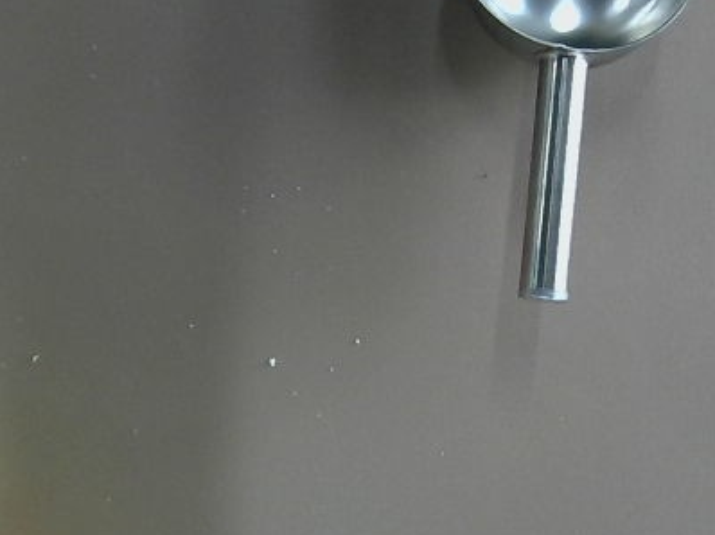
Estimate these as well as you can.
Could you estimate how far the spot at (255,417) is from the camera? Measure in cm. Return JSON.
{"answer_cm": 35.9}
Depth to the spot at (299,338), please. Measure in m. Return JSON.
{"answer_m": 0.358}
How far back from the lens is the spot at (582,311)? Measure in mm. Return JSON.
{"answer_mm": 358}
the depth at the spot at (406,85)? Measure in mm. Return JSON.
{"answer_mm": 355}
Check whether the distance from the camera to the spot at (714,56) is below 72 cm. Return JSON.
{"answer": true}
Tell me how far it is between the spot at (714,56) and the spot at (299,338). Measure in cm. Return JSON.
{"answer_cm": 22.0}
